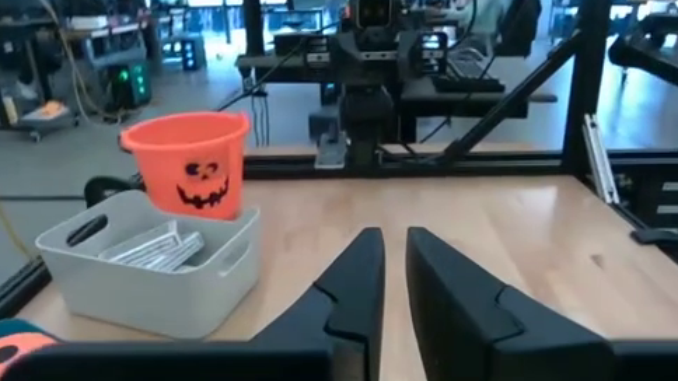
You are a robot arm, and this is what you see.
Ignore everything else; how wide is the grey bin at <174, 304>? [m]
Best guess: 0.215 m.

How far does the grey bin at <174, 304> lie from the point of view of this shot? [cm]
Roughly 40.3 cm.

